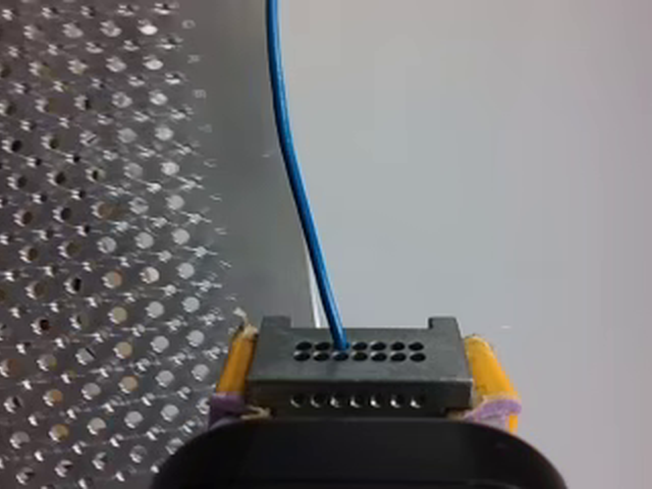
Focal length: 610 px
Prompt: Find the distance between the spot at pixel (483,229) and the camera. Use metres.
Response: Roughly 0.410 meters

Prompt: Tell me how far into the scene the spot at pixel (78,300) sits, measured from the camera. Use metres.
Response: Roughly 0.350 meters

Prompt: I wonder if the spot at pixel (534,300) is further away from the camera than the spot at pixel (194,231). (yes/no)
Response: Yes

